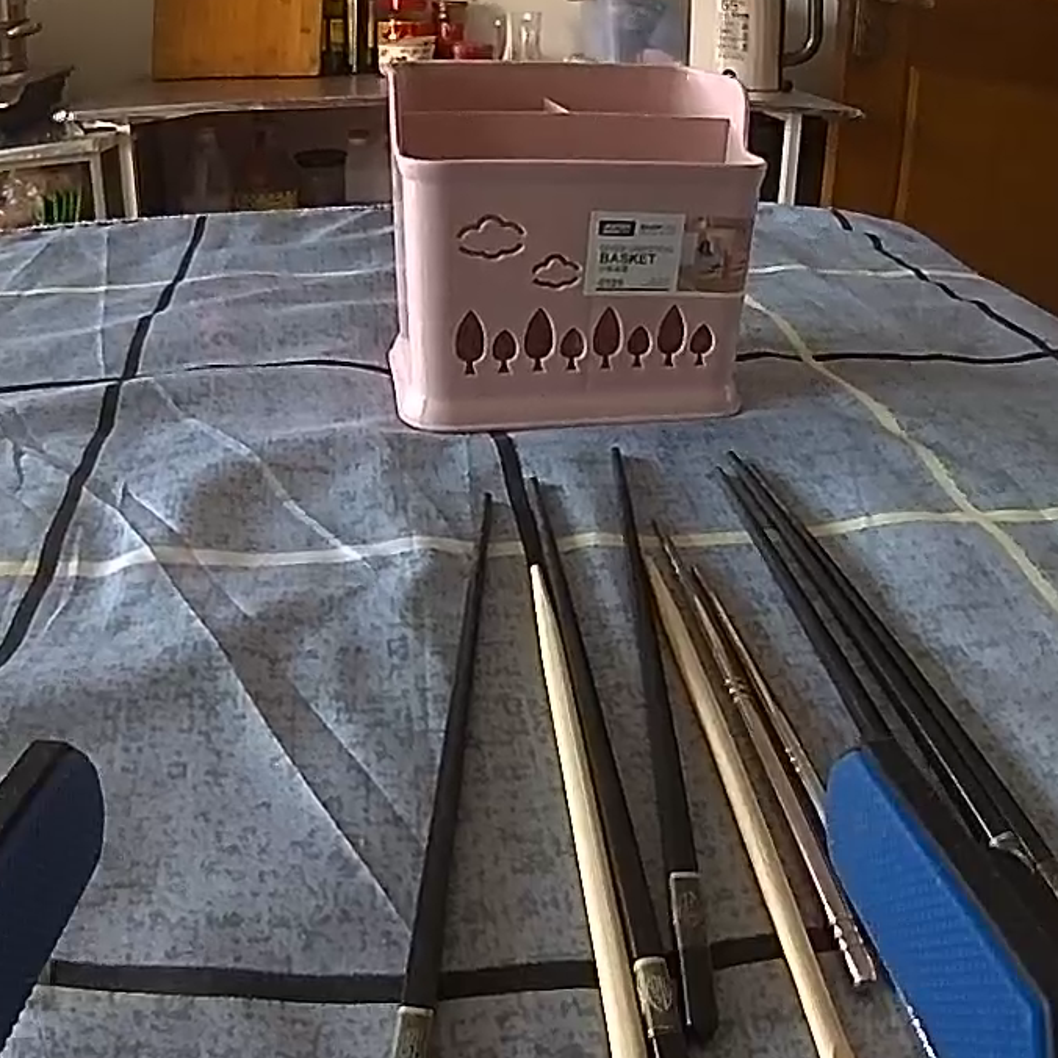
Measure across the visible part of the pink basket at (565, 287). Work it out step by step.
Physical span ≈ 14.5 cm
Edge pixels: (395, 247), (752, 247)
Span in the image = 752 - 395 = 357 px
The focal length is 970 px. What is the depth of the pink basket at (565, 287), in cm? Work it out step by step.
Distance = focal length · physical span / span in the image = 970 · 14.5 / 357 = 39.4 cm
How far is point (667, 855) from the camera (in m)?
0.20
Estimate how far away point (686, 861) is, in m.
0.20
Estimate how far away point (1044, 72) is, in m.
1.43
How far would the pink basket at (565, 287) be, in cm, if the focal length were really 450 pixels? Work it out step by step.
Distance = focal length · physical span / span in the image = 450 · 14.5 / 357 = 18.3 cm
